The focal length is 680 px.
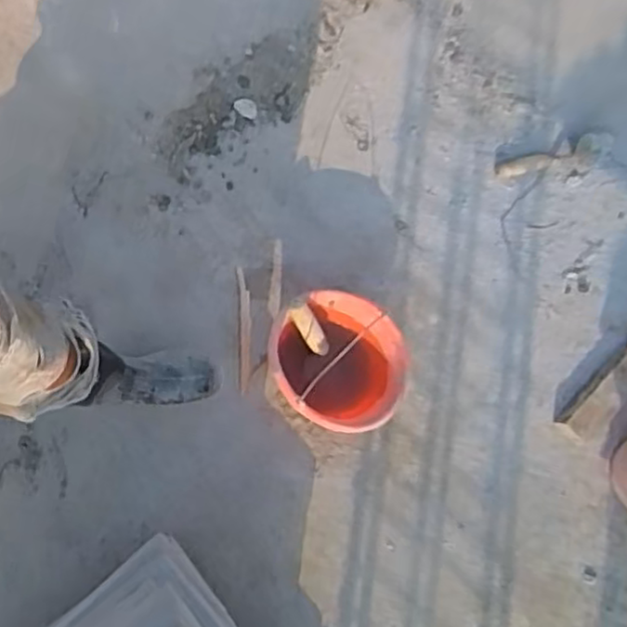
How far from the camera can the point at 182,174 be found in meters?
1.500

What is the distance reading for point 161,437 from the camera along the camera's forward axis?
135.1cm

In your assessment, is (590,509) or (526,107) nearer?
(590,509)

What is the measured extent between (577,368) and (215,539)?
843 millimetres

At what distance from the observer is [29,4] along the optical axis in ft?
5.004

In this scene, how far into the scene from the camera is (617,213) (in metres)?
1.762

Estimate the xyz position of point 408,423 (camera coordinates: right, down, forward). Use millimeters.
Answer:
(172, 227, 1496)

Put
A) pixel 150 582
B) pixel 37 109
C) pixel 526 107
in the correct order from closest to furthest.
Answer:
pixel 150 582 < pixel 37 109 < pixel 526 107

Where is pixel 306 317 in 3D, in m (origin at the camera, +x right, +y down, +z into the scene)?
(-0.029, 0.008, 1.336)

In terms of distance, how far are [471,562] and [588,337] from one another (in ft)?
1.783

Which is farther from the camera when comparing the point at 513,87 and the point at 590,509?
the point at 513,87

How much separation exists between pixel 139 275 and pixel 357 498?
64.0 centimetres

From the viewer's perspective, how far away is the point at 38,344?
74.1 cm

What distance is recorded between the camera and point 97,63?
1523 mm

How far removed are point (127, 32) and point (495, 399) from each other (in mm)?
1169

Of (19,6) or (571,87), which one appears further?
(571,87)

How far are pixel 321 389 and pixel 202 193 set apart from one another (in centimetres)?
52.5

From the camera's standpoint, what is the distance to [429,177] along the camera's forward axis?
5.475 ft

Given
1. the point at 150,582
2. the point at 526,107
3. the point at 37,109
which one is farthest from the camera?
the point at 526,107

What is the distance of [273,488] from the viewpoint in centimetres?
137.8

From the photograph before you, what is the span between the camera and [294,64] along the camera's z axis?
5.373 ft

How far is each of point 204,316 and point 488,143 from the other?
781mm

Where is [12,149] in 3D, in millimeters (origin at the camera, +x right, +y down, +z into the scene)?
(-675, -372, 1421)
